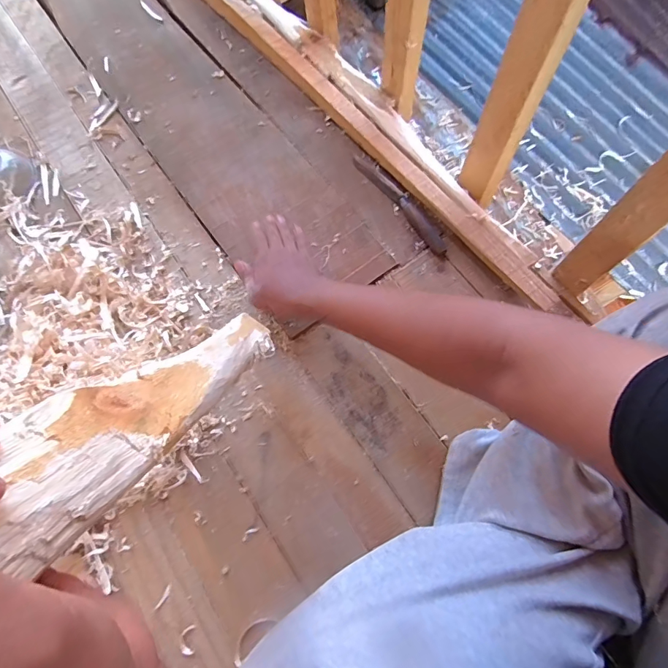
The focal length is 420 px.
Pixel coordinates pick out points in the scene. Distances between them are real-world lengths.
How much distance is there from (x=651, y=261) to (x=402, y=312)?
127.8 cm

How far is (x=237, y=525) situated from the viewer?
50.1cm

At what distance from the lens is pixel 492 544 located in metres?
0.393

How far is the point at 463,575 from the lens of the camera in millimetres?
365

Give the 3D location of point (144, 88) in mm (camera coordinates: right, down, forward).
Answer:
(-337, -437, 744)

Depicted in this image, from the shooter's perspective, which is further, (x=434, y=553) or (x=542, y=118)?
(x=542, y=118)

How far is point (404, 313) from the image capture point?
0.375m

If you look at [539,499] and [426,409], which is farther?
[426,409]

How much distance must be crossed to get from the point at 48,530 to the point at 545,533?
40.1 cm

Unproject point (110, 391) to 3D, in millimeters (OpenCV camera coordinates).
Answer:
(-108, 28, 202)

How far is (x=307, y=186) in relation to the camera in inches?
25.67

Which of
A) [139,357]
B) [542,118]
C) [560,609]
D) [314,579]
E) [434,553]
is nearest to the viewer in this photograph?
[560,609]

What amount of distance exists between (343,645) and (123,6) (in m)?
1.098

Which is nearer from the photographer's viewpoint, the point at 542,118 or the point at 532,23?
the point at 532,23

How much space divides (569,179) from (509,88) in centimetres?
96.1

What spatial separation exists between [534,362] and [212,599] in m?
0.438

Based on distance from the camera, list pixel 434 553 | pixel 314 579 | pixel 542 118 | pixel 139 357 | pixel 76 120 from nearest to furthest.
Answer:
pixel 434 553 → pixel 314 579 → pixel 139 357 → pixel 76 120 → pixel 542 118

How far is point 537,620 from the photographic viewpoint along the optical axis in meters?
0.331

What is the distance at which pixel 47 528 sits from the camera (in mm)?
131

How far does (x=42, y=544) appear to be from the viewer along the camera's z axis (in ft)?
0.418

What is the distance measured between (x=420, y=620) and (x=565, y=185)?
4.334 feet

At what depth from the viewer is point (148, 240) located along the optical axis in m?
0.632

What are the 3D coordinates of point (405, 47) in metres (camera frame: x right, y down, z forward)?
(0.099, -0.398, 0.580)
